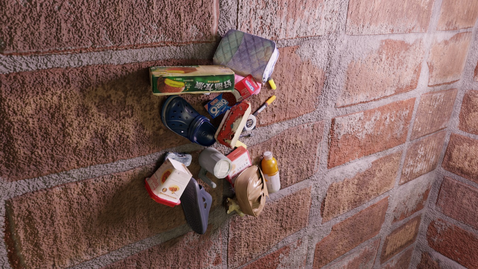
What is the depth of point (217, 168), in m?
1.188
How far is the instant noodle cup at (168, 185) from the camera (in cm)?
112.4
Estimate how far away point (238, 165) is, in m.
1.308
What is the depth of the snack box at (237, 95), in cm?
110.8
